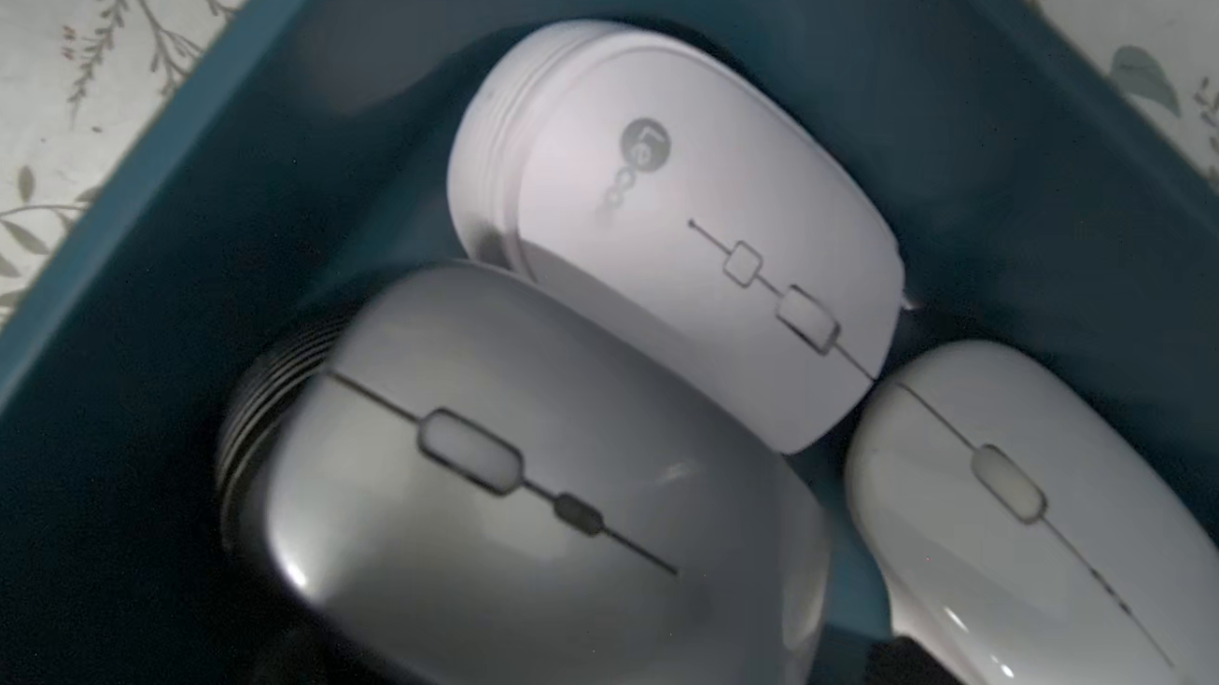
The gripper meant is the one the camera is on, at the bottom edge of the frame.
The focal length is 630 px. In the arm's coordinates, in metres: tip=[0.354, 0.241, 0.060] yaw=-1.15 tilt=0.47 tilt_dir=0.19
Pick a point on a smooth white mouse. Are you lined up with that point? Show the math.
Smooth white mouse: at (1064, 588)
Going straight down, the gripper lands at: (602, 668)
Error right in the picture ~ 0.098 m
Error up in the picture ~ -0.002 m
Picture right, in the arm's axes = (cos(yaw), sin(yaw)) = (cos(-1.15), sin(-1.15)) = (0.408, -0.913)
Picture up, in the arm's axes = (-sin(yaw), cos(yaw)) = (0.913, 0.408)
Move = error right * picture right + error up * picture up = 0.098 * (0.408, -0.913) + (-0.002) * (0.913, 0.408) = (0.038, -0.090) m
New position = tip + move = (0.354, 0.241) + (0.038, -0.090) = (0.392, 0.151) m
Distance to move = sqrt(0.038**2 + (-0.090)**2) = 0.098 m
Lined up (within 0.02 m)? 0.098 >= 0.02, so no
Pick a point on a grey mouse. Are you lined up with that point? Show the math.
Grey mouse: at (516, 510)
Going straight down, the gripper lands at: (602, 668)
Error right in the picture ~ -0.014 m
Error up in the picture ~ 0.024 m
Picture right, in the arm's axes = (cos(yaw), sin(yaw)) = (cos(-1.15), sin(-1.15)) = (0.408, -0.913)
Picture up, in the arm's axes = (-sin(yaw), cos(yaw)) = (0.913, 0.408)
Move = error right * picture right + error up * picture up = -0.014 * (0.408, -0.913) + 0.024 * (0.913, 0.408) = (0.016, 0.023) m
New position = tip + move = (0.354, 0.241) + (0.016, 0.023) = (0.370, 0.264) m
Distance to move = sqrt(0.016**2 + 0.023**2) = 0.028 m
Lined up (within 0.02 m)? 0.028 >= 0.02, so no
